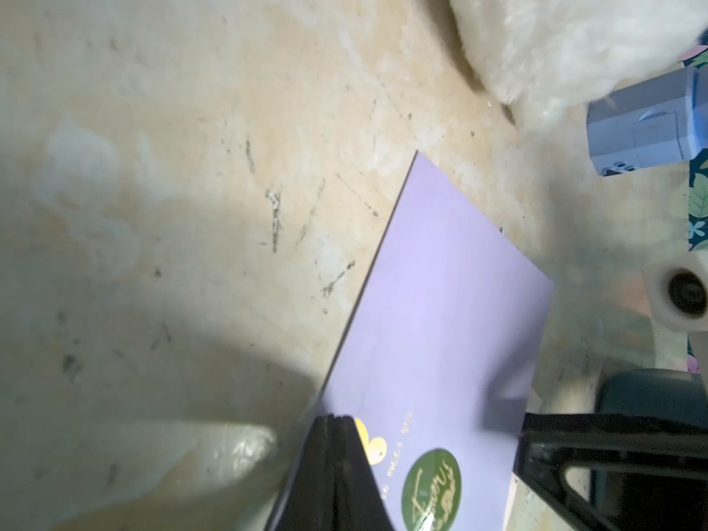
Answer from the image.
In pixel coordinates, is x of the green round seal seen at 431,490 minus x of the light-blue toy seen at 658,126 negative or positive? Answer in JSON. Answer: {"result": "negative"}
To help someone find the green round seal seen at 431,490, should I tell them to look right of the light-blue toy seen at 658,126 in the image? Answer in JSON. Answer: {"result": "no"}
For the light-blue toy seen at 658,126 and the green round seal seen at 431,490 to be equally far from the camera by moving only the green round seal seen at 431,490, should the green round seal seen at 431,490 go away from the camera or toward the camera? Answer in JSON. Answer: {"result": "away from the camera"}
If a sensor reports each object's distance from the lens in meters, which reading would be lower, the light-blue toy seen at 658,126 or the green round seal seen at 431,490? Answer in JSON. Answer: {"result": "the green round seal"}
